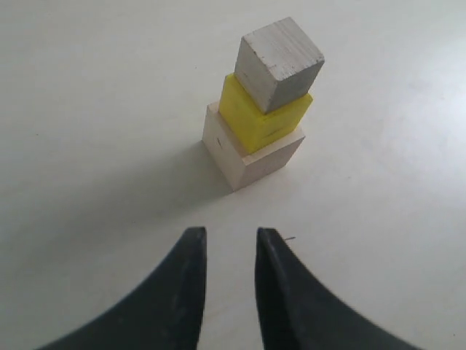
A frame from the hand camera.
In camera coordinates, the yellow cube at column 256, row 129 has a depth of 0.32 metres.
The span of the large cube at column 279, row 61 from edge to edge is 0.07 metres.
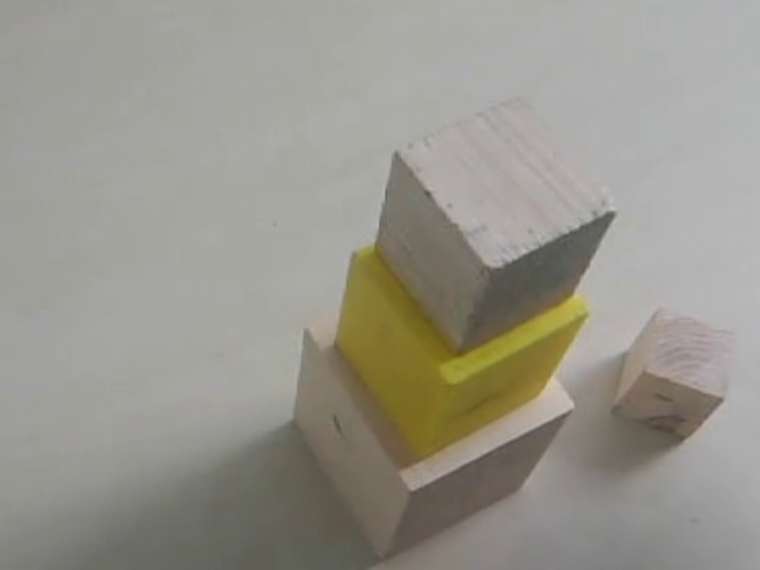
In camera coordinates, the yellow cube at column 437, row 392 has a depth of 0.34 metres.
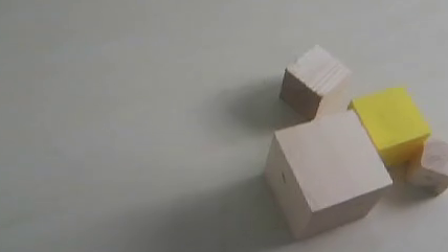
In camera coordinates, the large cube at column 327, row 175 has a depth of 0.43 metres.
